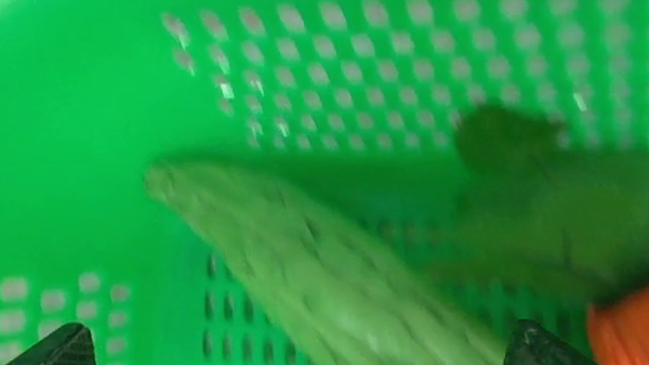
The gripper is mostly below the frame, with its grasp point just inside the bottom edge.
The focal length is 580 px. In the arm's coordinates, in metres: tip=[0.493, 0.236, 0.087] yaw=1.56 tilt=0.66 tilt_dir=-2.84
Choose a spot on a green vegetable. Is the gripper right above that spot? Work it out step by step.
Green vegetable: at (354, 298)
Spot straight below the gripper: (336, 324)
Error right in the picture: about 0.005 m
Error up in the picture: about 0.005 m
Picture right, in the arm's axes = (cos(yaw), sin(yaw)) = (cos(1.56), sin(1.56)) = (0.011, 1.000)
Picture up, in the arm's axes = (-sin(yaw), cos(yaw)) = (-1.000, 0.011)
Move = error right * picture right + error up * picture up = 0.005 * (0.011, 1.000) + 0.005 * (-1.000, 0.011) = (-0.005, 0.005) m
Target = tip + move = (0.493, 0.236) + (-0.005, 0.005) = (0.488, 0.241) m
Distance to move = sqrt((-0.005)^2 + 0.005^2) = 0.007 m
Lined up (within 0.02 m)? 0.007 < 0.02, so yes
